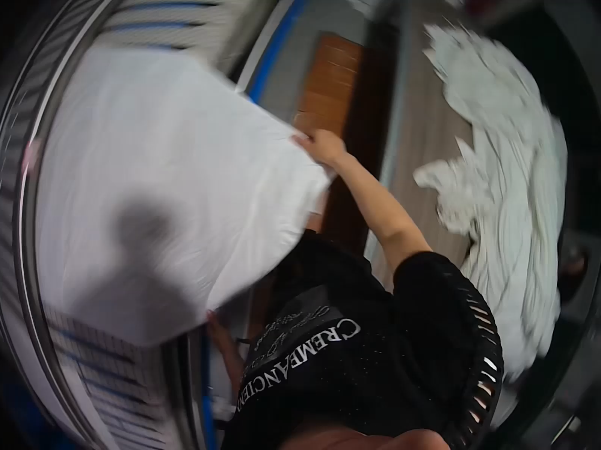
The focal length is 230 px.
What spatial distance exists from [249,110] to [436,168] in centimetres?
75.3

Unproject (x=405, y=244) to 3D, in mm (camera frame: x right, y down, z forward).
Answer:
(167, 32, 342)

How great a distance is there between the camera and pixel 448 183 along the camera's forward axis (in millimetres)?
807

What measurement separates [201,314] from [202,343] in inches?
6.66

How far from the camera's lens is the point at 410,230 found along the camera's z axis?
1.138 ft

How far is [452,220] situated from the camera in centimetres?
81.6

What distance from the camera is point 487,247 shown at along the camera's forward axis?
796mm

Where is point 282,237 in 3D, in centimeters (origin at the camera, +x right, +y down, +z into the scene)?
(-4.1, 2.9, 53.2)

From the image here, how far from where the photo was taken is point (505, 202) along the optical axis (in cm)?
75.4

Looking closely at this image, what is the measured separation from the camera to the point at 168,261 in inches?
14.31

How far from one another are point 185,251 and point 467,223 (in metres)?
1.053

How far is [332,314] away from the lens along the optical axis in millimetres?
273

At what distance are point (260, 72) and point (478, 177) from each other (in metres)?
0.982

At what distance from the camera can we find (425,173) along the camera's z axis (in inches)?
31.85

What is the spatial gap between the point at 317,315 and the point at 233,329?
414 millimetres

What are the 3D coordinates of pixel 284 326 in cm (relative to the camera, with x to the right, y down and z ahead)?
(-2.6, 15.3, 32.8)

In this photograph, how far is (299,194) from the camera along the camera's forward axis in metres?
0.513
